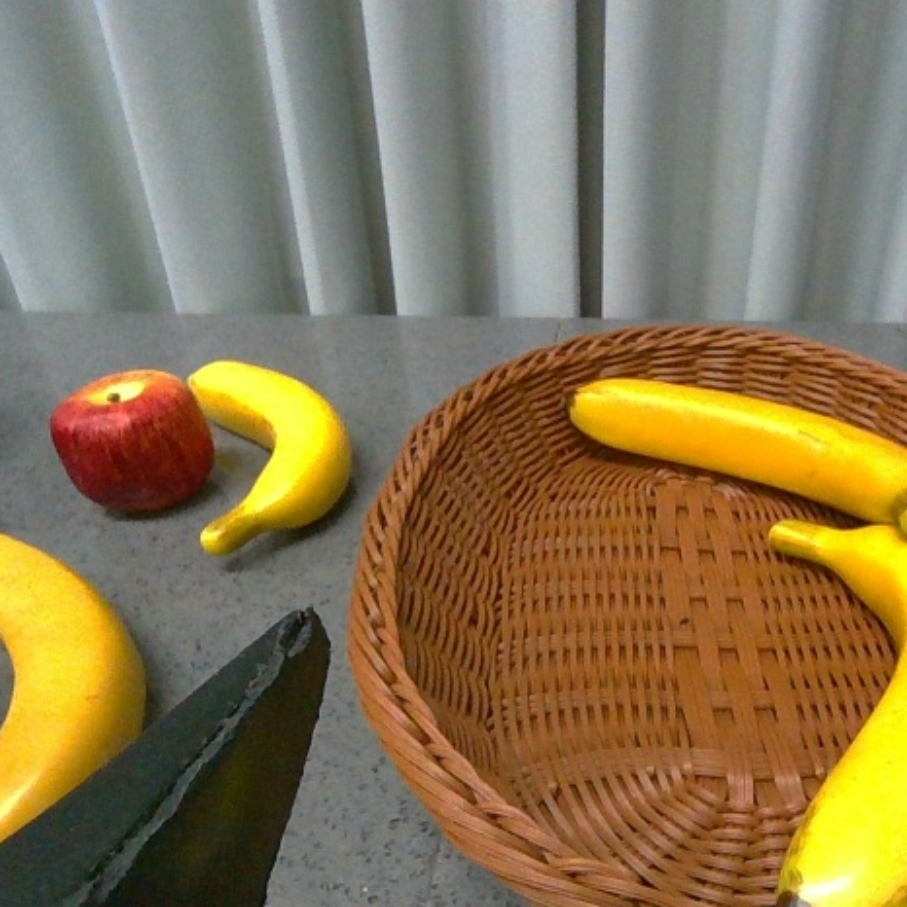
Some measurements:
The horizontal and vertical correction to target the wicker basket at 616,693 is 0.01 m to the right and 0.14 m down.
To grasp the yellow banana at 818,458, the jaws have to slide right.
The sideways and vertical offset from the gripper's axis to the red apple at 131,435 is 0.21 m to the left and 0.11 m down.
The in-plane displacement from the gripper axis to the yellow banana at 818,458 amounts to 0.11 m to the right and 0.11 m down.
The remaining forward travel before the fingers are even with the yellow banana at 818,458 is 0.22 m.
